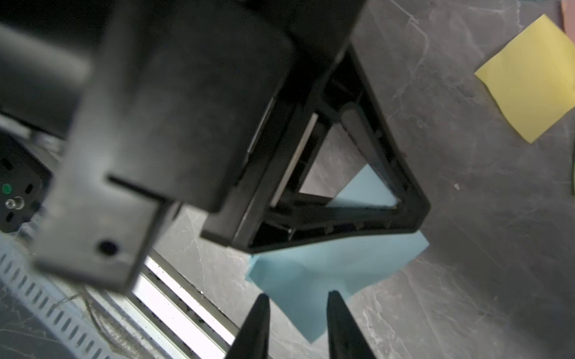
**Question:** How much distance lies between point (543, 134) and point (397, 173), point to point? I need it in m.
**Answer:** roughly 0.205 metres

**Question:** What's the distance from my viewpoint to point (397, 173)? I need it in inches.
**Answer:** roughly 3.4 inches

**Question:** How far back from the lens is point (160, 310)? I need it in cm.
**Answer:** roughly 22.6 centimetres

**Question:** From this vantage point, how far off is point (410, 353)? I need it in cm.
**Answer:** roughly 19.9 centimetres

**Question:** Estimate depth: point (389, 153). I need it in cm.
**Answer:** roughly 8.2 centimetres

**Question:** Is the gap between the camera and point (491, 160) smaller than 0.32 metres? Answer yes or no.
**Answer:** yes

